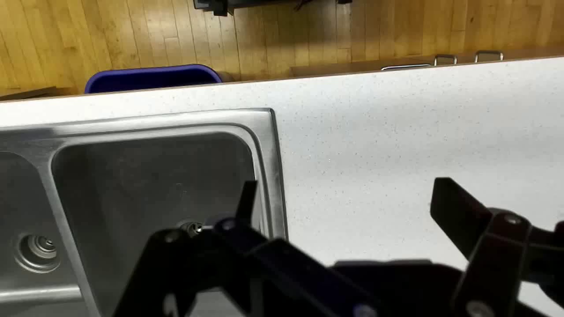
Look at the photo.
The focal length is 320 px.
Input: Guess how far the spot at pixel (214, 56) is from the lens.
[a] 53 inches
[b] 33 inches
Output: a
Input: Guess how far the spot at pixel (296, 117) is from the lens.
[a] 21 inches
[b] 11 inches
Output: a
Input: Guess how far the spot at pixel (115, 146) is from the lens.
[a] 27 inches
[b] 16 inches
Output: a
